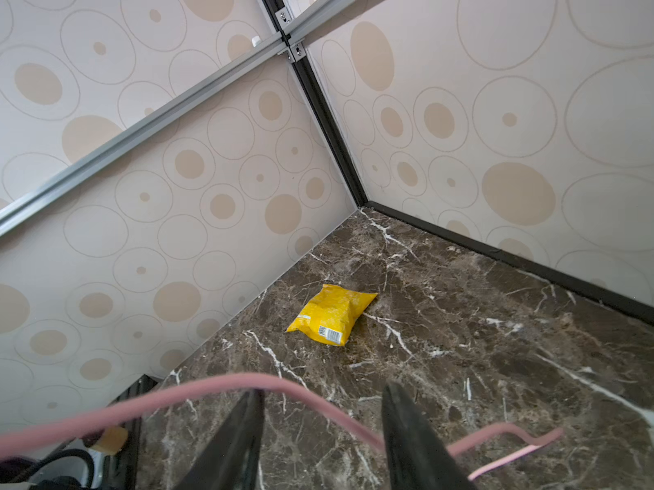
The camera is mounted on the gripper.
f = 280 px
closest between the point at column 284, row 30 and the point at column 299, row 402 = point at column 299, row 402
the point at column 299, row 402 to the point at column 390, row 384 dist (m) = 0.15
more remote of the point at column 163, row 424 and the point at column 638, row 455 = point at column 163, row 424
